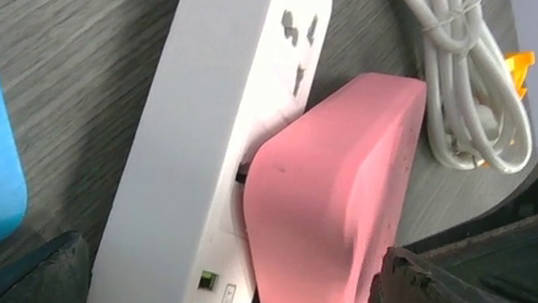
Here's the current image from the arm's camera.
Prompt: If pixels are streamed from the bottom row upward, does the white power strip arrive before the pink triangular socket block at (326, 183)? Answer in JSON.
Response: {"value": "yes"}

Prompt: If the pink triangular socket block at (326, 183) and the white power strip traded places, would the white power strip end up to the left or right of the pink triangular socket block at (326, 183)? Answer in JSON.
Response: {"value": "right"}

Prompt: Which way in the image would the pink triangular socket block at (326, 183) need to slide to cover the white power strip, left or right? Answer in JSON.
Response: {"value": "left"}

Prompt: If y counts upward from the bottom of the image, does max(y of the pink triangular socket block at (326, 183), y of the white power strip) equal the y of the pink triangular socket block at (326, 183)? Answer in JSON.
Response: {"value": "yes"}

